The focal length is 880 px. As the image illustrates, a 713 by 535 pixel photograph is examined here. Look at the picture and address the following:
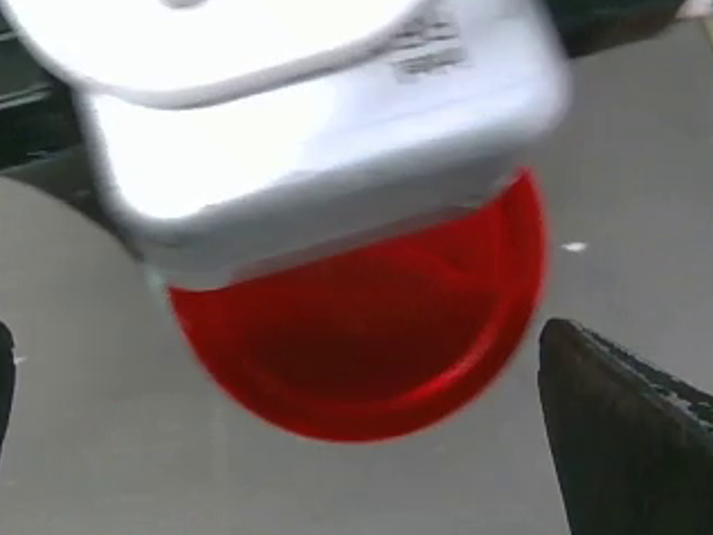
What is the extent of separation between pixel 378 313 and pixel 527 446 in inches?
6.44

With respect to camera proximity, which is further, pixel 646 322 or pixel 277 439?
pixel 646 322

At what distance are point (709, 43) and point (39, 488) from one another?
25.3 centimetres

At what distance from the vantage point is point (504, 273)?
0.15 meters

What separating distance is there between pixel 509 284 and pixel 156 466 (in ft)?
0.53

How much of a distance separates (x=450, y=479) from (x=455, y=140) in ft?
0.77

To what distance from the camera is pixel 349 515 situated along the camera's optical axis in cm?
28.7

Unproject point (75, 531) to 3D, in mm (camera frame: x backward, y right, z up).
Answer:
(-269, -87, -81)

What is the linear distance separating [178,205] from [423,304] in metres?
0.08

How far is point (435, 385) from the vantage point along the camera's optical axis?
0.15 m

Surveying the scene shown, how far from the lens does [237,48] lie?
2.77 inches

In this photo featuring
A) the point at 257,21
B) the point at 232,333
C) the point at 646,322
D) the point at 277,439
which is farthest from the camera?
the point at 646,322

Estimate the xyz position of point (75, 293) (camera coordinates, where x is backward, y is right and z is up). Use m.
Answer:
(-0.258, -0.084, -0.008)

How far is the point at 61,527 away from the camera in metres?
0.27

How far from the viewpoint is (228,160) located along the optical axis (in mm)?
73

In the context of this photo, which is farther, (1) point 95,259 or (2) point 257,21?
(1) point 95,259

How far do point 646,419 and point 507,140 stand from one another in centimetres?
5.0

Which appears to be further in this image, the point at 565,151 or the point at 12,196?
the point at 565,151

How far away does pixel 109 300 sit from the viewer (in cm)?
26.0

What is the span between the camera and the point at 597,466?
126mm

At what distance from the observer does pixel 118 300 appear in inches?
10.27

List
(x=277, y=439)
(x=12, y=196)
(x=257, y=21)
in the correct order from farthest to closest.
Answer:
1. (x=277, y=439)
2. (x=12, y=196)
3. (x=257, y=21)

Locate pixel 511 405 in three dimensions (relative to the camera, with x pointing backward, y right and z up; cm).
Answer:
(-29.2, 5.0, -4.5)
